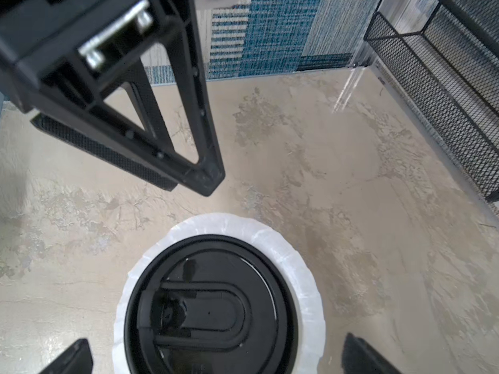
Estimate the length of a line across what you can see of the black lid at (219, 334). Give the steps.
Real size ~ 8.8 cm
Opposite edges: (124, 334), (297, 334)
Size in pixels = 297 - 124 = 173 px
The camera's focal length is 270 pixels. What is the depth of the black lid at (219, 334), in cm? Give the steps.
Distance from the camera = focal length * real size / size in pixels = 270 * 8.8 / 173 = 13.7 cm
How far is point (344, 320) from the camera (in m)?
0.322
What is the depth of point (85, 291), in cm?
31.2
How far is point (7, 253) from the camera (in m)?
0.324
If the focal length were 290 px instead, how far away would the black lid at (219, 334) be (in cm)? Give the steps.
Distance from the camera = focal length * real size / size in pixels = 290 * 8.8 / 173 = 14.8 cm
